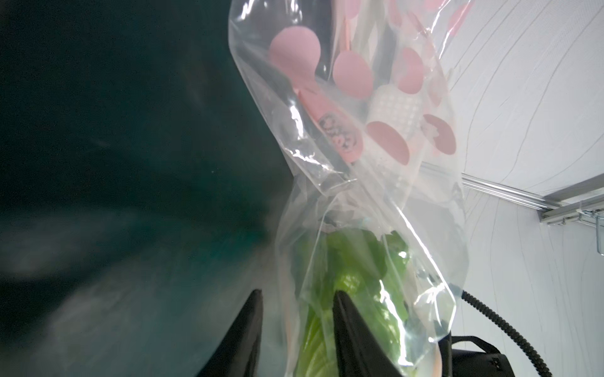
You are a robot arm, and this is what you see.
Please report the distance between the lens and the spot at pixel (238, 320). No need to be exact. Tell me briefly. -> Maybe 74 millimetres.
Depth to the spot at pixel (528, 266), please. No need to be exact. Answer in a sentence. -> It's about 649 millimetres away.
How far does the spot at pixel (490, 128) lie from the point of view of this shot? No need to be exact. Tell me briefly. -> Maybe 555 millimetres.
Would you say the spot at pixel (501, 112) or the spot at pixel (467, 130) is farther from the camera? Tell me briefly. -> The spot at pixel (467, 130), by depth.
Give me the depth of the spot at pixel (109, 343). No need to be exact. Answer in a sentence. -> The camera is 76 millimetres from the spot at pixel (109, 343).
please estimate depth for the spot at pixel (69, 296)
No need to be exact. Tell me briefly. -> Roughly 61 millimetres.
